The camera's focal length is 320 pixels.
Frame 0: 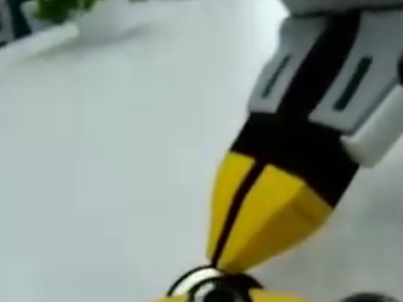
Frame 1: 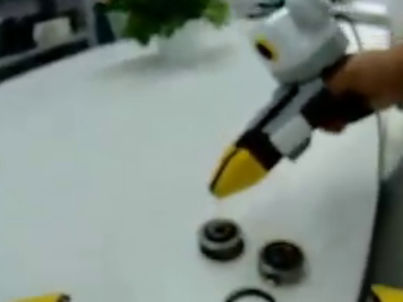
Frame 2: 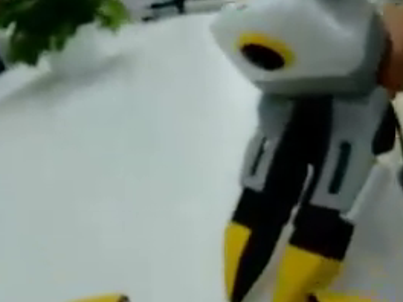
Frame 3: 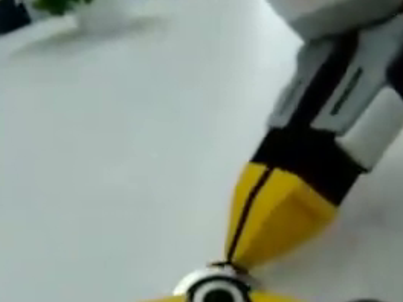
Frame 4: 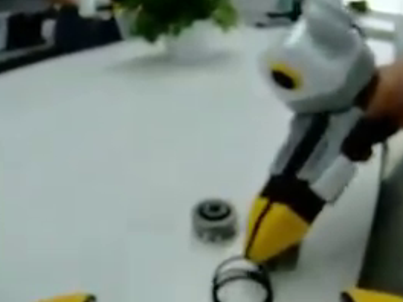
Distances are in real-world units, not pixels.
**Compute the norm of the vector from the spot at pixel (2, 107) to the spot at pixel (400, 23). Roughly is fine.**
505 cm

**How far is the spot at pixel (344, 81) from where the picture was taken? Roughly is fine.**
21 cm

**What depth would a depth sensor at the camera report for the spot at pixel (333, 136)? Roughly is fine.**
22 cm

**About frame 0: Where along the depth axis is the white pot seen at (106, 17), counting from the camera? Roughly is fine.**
71 cm

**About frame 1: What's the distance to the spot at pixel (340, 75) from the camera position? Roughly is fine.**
26 cm

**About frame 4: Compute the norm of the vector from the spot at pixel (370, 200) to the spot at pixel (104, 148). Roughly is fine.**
36 cm

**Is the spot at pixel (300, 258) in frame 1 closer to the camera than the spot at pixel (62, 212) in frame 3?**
No

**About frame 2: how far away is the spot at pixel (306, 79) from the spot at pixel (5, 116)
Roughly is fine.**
63 cm

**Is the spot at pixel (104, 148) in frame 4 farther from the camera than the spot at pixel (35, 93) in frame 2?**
No

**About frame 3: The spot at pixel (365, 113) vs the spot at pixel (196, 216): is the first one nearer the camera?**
Yes

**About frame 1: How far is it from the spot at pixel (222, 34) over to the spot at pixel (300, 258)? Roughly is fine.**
127 cm

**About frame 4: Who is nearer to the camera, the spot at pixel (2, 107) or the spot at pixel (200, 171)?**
The spot at pixel (200, 171)

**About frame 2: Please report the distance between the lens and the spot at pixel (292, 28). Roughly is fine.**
13 cm

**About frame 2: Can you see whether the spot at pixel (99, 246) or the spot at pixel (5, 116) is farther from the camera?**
The spot at pixel (5, 116)

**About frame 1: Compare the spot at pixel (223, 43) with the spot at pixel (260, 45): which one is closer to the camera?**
The spot at pixel (260, 45)

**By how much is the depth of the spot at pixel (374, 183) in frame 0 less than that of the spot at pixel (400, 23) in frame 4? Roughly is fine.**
370 cm

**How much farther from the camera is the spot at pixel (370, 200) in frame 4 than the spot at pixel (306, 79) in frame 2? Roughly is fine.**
17 cm

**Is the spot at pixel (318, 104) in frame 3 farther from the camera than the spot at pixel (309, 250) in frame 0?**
No

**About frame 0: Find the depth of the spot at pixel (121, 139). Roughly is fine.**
29 cm

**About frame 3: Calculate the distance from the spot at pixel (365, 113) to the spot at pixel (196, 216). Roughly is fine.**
12 cm

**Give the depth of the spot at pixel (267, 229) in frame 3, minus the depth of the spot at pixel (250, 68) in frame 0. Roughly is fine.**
-31 cm

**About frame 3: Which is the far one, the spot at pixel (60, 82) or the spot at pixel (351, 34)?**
The spot at pixel (60, 82)

